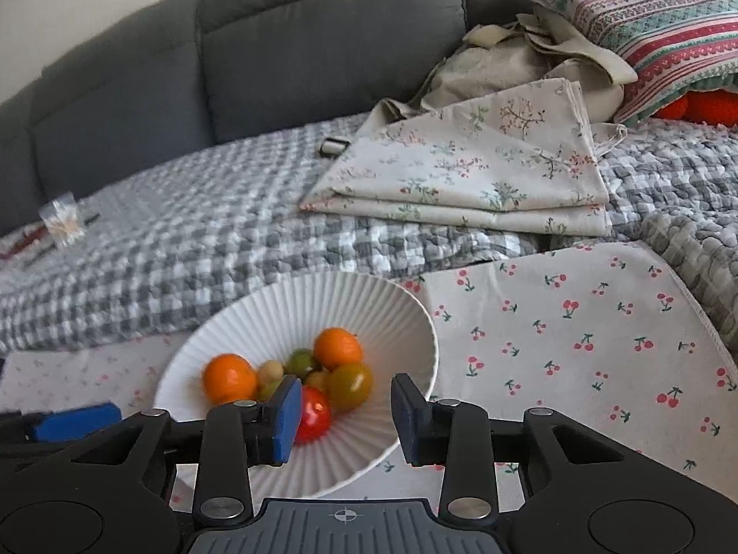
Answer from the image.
1. Looking at the gripper camera image, is the olive-yellow tomato located at [349, 385] wider than 3 inches? Return a boolean.
false
2. Is the olive-yellow tomato located at [349, 385] to the right of the cherry-print cloth located at [600, 344] or to the left of it, in the image?
left
3. In terms of the image's left and right, which way does the cherry-print cloth located at [600, 344] go to reach the white ribbed bowl located at [380, 305]?
left
